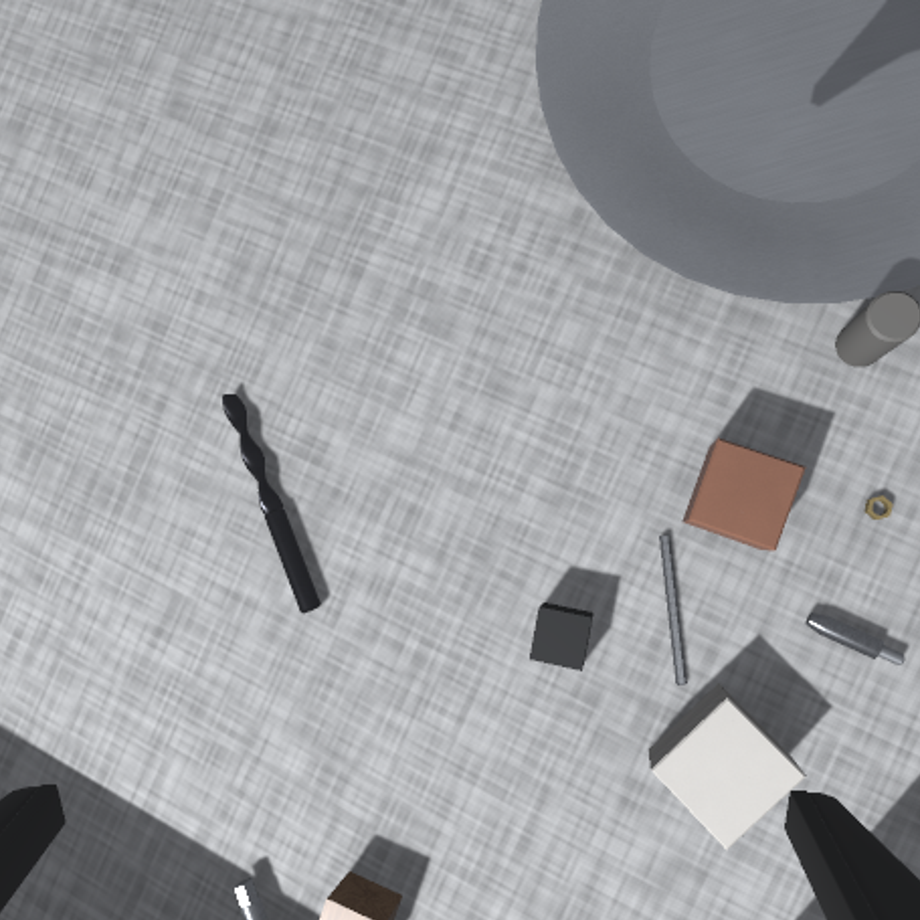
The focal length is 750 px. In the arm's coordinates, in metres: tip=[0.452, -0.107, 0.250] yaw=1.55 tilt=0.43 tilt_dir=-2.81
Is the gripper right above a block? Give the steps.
Block: at (561, 635)
Going straight down, the gripper lands at: (566, 612)
Error right in the picture ≈ -0.003 m
Error up in the picture ≈ -0.010 m
Picture right, in the arm's axes = (cos(yaw), sin(yaw)) = (cos(1.55), sin(1.55)) = (0.021, 1.000)
Picture up, in the arm's axes = (-sin(yaw), cos(yaw)) = (-1.000, 0.021)
Move = error right · picture right + error up · picture up = -0.003 · (0.021, 1.000) + (-0.010) · (-1.000, 0.021) = (0.010, -0.003) m
Goal = tip + move = (0.452, -0.107) + (0.010, -0.003) = (0.462, -0.110) m
Length of the move = √(0.010² + (-0.003)²) = 0.010 m
Lined up (within 0.02 m)? 0.010 < 0.02, so yes
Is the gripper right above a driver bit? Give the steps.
Driver bit: at (672, 609)
Going straight down, the gripper lands at: (566, 612)
Error right in the picture ≈ 0.047 m
Error up in the picture ≈ 0.000 m
Picture right, in the arm's axes = (cos(yaw), sin(yaw)) = (cos(1.55), sin(1.55)) = (0.021, 1.000)
Picture up, in the arm's axes = (-sin(yaw), cos(yaw)) = (-1.000, 0.021)
Move = error right · picture right + error up · picture up = 0.047 · (0.021, 1.000) + 0.000 · (-1.000, 0.021) = (0.001, 0.047) m
Goal = tip + move = (0.452, -0.107) + (0.001, 0.047) = (0.453, -0.060) m
Length of the move = √(0.001² + 0.047²) = 0.047 m
Lined up (within 0.02 m)? 0.047 ≥ 0.02, so no
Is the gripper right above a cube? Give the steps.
Cube: at (745, 494)
Going straight down, the gripper lands at: (566, 612)
Error right in the picture ≈ 0.075 m
Error up in the picture ≈ 0.052 m
Picture right, in the arm's axes = (cos(yaw), sin(yaw)) = (cos(1.55), sin(1.55)) = (0.021, 1.000)
Picture up, in the arm's axes = (-sin(yaw), cos(yaw)) = (-1.000, 0.021)
Move = error right · picture right + error up · picture up = 0.075 · (0.021, 1.000) + 0.052 · (-1.000, 0.021) = (-0.050, 0.076) m
Goal = tip + move = (0.452, -0.107) + (-0.050, 0.076) = (0.402, -0.031) m
Length of the move = √((-0.050)² + 0.076²) = 0.091 m
Lined up (within 0.02 m)? 0.091 ≥ 0.02, so no
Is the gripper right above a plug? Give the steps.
Plug: at (852, 637)
Going straight down, the gripper lands at: (566, 612)
Error right in the picture ≈ 0.123 m
Error up in the picture ≈ -0.010 m
Picture right, in the arm's axes = (cos(yaw), sin(yaw)) = (cos(1.55), sin(1.55)) = (0.021, 1.000)
Picture up, in the arm's axes = (-sin(yaw), cos(yaw)) = (-1.000, 0.021)
Move = error right · picture right + error up · picture up = 0.123 · (0.021, 1.000) + (-0.010) · (-1.000, 0.021) = (0.013, 0.123) m
Goal = tip + move = (0.452, -0.107) + (0.013, 0.123) = (0.465, 0.016) m
Length of the move = √(0.013² + 0.123²) = 0.124 m
Lined up (within 0.02 m)? 0.124 ≥ 0.02, so no
